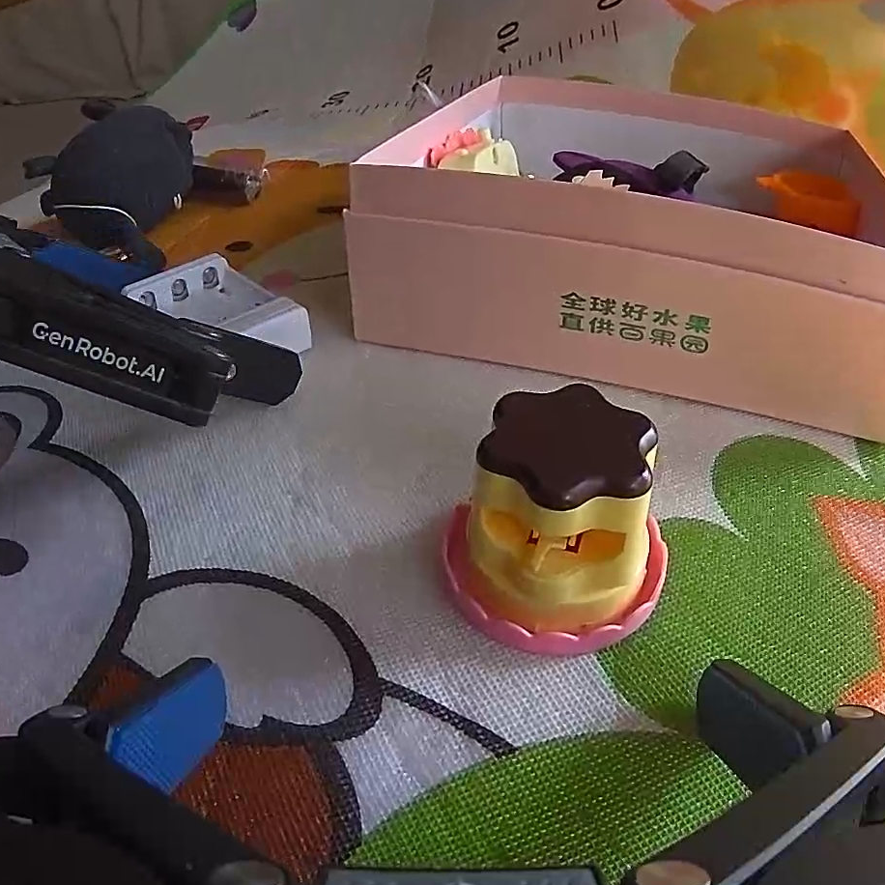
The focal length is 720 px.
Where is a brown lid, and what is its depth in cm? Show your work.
Pixel: (565, 444)
Edge pixels: (478, 460), (656, 434)
Size in pixels = √((656 − 478)² + (460 − 434)²) = 180 px
Actual size ≈ 3.8 cm
Distance from the camera = focal length × actual size / size in pixels = 720 × 3.8 / 180 = 15.2 cm
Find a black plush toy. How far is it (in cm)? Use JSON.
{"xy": [125, 170], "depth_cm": 31.6}
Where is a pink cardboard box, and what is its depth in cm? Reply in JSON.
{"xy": [704, 300], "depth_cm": 20.3}
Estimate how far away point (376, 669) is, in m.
0.159
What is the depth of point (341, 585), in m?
0.177
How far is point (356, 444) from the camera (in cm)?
21.7
